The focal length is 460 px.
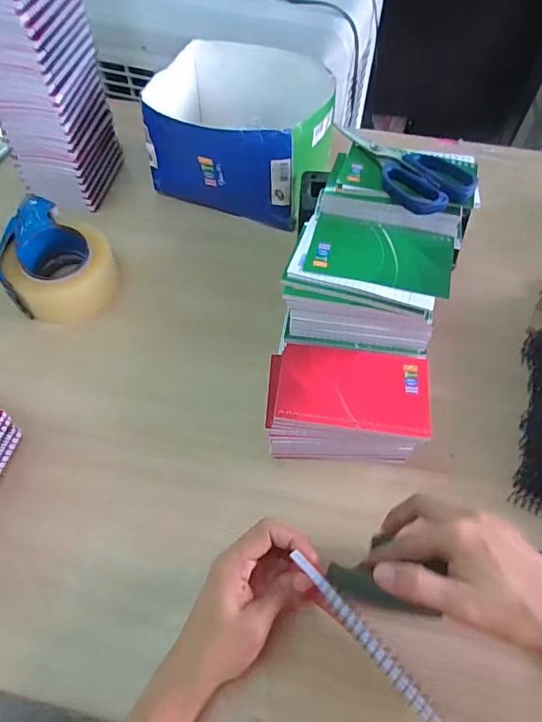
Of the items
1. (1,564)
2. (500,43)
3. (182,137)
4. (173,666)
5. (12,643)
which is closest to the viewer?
(173,666)

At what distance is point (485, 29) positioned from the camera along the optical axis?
6.663 feet

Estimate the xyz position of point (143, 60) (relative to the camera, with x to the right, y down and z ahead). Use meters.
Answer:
(-0.229, -0.540, 0.829)

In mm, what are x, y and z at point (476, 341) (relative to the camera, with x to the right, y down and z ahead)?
(237, -22, 533)

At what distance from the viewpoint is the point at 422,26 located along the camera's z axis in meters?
2.18

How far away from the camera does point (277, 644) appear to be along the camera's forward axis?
0.37m

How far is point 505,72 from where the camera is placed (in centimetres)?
211.9

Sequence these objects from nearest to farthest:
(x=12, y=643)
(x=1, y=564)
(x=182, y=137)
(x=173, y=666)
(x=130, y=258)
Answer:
1. (x=173, y=666)
2. (x=12, y=643)
3. (x=1, y=564)
4. (x=182, y=137)
5. (x=130, y=258)

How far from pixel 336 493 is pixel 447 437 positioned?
0.13m

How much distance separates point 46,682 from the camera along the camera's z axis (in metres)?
0.34

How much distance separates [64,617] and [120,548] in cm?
6.3

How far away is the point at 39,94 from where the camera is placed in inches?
21.36

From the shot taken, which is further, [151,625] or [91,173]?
[91,173]

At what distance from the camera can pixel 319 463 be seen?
456mm

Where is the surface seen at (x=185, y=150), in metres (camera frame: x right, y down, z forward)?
(-0.109, -0.267, 0.584)

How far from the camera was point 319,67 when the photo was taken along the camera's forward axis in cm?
64.9

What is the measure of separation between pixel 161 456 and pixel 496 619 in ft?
0.97

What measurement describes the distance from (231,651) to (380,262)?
1.085 ft

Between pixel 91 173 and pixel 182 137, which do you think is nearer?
pixel 182 137

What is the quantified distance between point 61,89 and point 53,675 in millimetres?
606

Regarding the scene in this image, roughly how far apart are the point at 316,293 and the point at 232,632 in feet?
0.90

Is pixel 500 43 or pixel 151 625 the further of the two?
pixel 500 43

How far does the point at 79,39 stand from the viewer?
582mm
